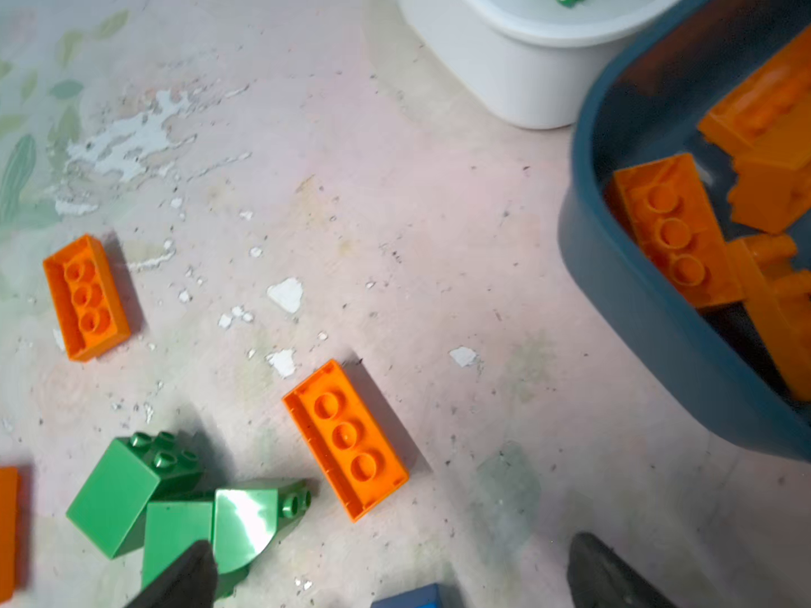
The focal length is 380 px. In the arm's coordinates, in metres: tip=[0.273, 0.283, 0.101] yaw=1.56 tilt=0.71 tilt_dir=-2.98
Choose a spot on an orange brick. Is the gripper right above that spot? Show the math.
Orange brick: pixel (357, 458)
Where the gripper would land: (410, 498)
Gap right in the image ≈ -0.024 m
Gap up in the image ≈ 0.018 m
Image right, in the arm's axes = (cos(yaw), sin(yaw)) = (cos(1.56), sin(1.56)) = (0.011, 1.000)
Image up, in the arm's axes = (-sin(yaw), cos(yaw)) = (-1.000, 0.011)
Move = gap right · image right + gap up · image up = -0.024 · (0.011, 1.000) + 0.018 · (-1.000, 0.011) = (-0.018, -0.024) m
Target = tip + move = (0.273, 0.283) + (-0.018, -0.024) = (0.255, 0.259) m
Length of the move = √((-0.018)² + (-0.024)²) = 0.030 m
Lined up (within 0.02 m)? 0.030 ≥ 0.02, so no
